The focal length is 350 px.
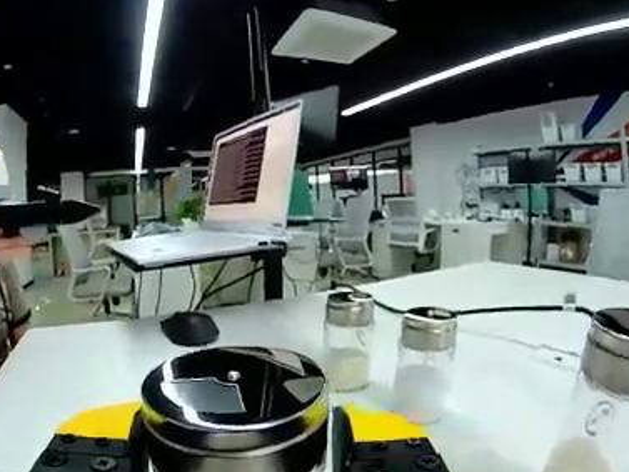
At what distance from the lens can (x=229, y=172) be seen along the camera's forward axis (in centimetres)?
76.2

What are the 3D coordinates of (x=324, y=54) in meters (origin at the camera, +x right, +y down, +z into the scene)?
(0.179, -1.905, 3.365)

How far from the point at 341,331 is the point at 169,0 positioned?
119.40 inches

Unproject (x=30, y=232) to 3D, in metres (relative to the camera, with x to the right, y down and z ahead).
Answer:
(-0.304, -0.007, 0.291)

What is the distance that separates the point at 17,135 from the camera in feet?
11.21

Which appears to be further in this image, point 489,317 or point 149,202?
point 149,202

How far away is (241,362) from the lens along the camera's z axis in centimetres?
10.1

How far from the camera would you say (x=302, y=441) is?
7.5 cm

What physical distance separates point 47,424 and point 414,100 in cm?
572.7

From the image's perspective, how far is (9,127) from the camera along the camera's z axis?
10.322 ft

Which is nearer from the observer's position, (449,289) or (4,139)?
(449,289)

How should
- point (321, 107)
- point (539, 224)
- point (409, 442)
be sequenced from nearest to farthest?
point (409, 442) < point (321, 107) < point (539, 224)

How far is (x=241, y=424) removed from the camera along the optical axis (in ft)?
0.23

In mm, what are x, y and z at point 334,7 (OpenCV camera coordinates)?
(273, -1992, 2623)

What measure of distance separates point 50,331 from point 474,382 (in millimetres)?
586

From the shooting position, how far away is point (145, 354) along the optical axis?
1.260ft

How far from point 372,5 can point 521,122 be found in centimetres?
315.5

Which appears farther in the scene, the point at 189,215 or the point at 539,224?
the point at 539,224

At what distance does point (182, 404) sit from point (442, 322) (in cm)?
21.0

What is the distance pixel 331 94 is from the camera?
1.91 metres

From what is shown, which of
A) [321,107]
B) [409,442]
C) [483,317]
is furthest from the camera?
[321,107]

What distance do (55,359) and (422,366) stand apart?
0.41 meters

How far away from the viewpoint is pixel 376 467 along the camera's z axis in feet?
0.23
